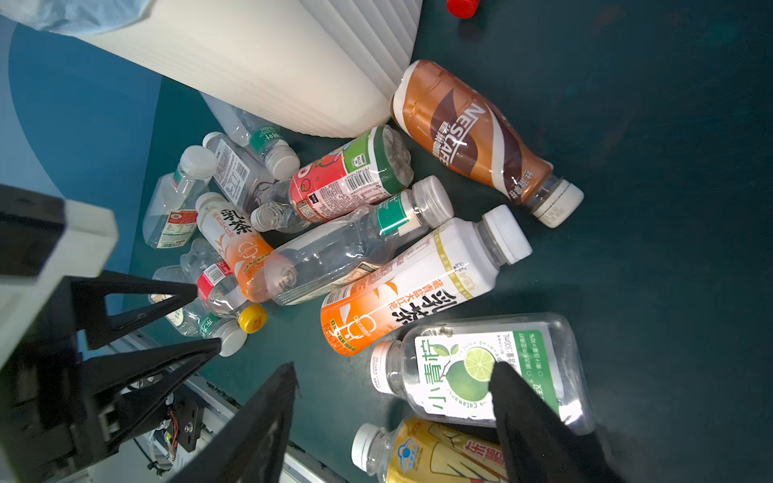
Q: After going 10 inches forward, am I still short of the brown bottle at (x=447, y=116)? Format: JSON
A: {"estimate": false}
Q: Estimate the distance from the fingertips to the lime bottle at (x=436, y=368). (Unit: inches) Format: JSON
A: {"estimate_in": 5.2}
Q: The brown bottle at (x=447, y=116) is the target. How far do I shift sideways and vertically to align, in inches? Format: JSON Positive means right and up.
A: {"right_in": 1.9, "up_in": 2.4}
